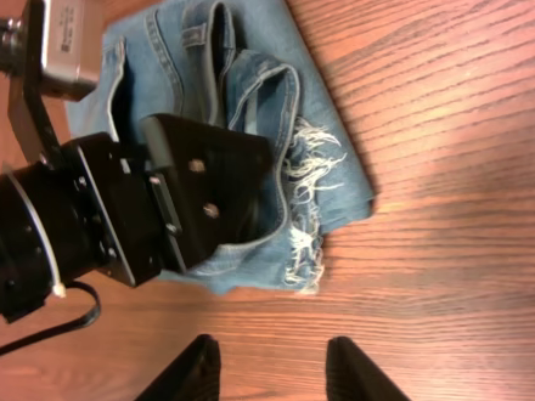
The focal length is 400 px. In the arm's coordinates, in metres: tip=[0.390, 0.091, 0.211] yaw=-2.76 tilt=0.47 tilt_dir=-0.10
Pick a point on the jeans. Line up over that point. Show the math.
Jeans: pixel (208, 62)
Where the gripper would land: (395, 201)
Gap right in the image ≈ -0.137 m
Gap up in the image ≈ 0.100 m
Image right, in the arm's axes = (cos(yaw), sin(yaw)) = (cos(-2.76), sin(-2.76)) = (-0.928, -0.372)
Image up, in the arm's axes = (-sin(yaw), cos(yaw)) = (0.372, -0.928)
Move = gap right × image right + gap up × image up = -0.137 × (-0.928, -0.372) + 0.100 × (0.372, -0.928) = (0.164, -0.042) m
New position = tip + move = (0.390, 0.091) + (0.164, -0.042) = (0.554, 0.049) m
Length of the move = √(0.164² + (-0.042)²) = 0.169 m
Already lined up (within 0.02 m)? 0.169 ≥ 0.02, so no
